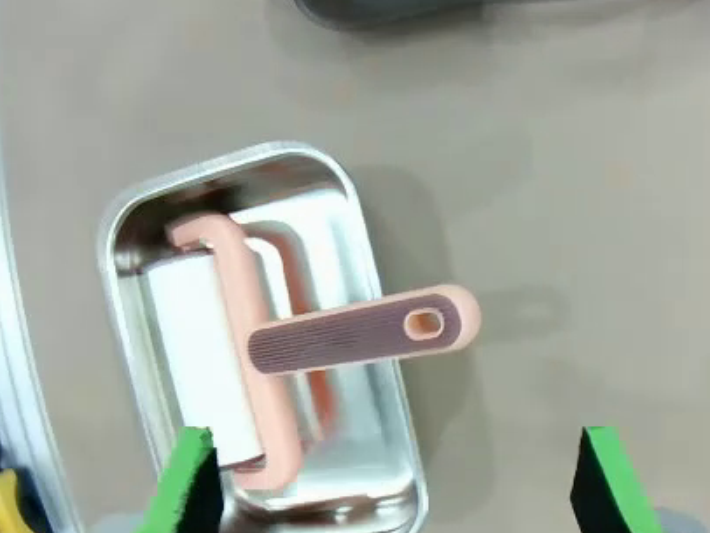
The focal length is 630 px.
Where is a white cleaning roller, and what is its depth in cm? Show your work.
Pixel: (189, 308)
Edges: (176, 259), (230, 466)
Span in pixels = √((230 - 176)² + (466 - 259)²) = 214 px
Physical span ≈ 10.2 cm
Distance from the camera = focal length · physical span / span in pixels = 630 · 10.2 / 214 = 30.0 cm
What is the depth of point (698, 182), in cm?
28.8
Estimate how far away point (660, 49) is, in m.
0.287
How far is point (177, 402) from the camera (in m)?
0.296
